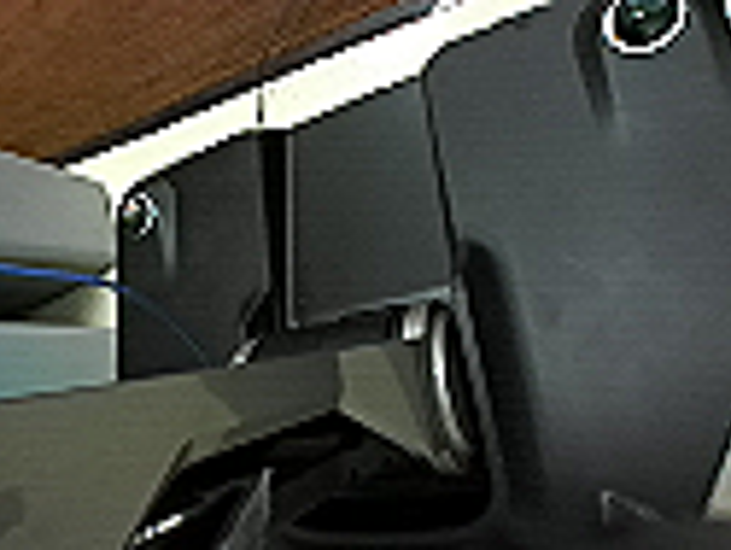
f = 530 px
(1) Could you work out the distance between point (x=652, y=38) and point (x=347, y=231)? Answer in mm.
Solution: 301 mm
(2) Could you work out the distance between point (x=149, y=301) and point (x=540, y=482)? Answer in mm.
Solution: 446 mm
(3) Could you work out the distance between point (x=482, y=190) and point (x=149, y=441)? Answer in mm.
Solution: 342 mm
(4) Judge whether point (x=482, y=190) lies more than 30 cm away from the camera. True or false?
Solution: true
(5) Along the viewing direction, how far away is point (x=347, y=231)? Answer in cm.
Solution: 53.3 cm
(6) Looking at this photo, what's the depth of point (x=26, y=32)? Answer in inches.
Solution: 44.0 in
